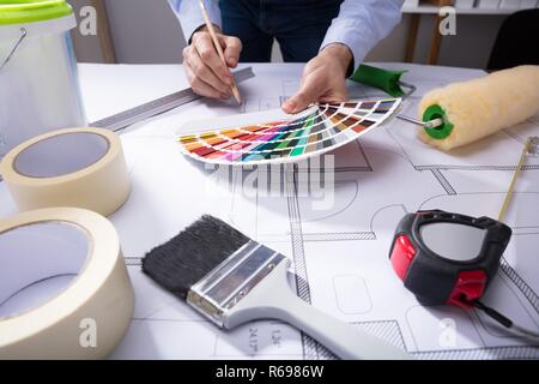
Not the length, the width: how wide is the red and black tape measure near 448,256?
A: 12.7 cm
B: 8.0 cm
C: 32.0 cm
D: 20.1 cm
B: 8.0 cm

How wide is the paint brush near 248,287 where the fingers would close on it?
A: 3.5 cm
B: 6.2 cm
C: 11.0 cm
B: 6.2 cm

